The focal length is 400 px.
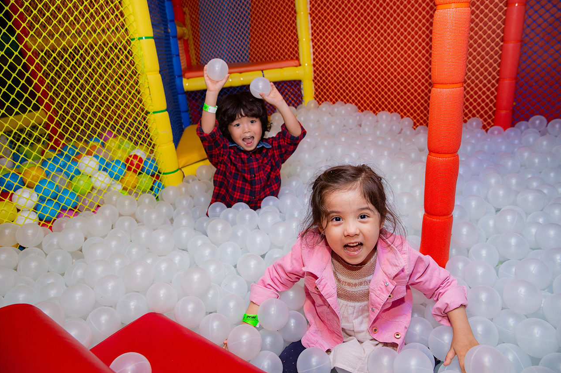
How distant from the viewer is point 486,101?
2895 mm

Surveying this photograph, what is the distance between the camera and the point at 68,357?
0.78m

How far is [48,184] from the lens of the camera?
2.20m

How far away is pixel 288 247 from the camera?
169 cm

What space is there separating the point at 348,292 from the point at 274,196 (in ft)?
3.16

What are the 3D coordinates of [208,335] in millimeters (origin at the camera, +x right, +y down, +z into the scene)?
(-225, 464, 1256)

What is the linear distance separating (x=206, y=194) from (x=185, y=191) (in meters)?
0.16

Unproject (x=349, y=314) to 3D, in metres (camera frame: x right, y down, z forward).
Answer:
(0.21, 0.40, 1.25)

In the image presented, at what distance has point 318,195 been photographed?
116cm

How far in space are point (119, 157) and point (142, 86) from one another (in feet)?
1.59

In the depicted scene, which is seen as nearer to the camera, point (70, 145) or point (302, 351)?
point (302, 351)

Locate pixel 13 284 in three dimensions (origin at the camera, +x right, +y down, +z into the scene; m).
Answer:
(-1.02, 0.37, 1.54)

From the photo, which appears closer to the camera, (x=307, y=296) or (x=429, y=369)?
(x=429, y=369)

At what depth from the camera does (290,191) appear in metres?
2.17

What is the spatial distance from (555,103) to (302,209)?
218cm

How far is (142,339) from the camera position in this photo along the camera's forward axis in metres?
1.13

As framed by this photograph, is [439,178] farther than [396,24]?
No

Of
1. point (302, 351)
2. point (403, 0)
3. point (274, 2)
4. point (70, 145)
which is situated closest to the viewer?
point (302, 351)

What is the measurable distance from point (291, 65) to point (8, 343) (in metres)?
2.88

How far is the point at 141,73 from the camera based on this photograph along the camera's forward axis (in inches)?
84.2

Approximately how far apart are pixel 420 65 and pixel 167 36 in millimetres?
1968

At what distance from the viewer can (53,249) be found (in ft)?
5.95

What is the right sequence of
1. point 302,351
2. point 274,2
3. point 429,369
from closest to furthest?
point 429,369
point 302,351
point 274,2
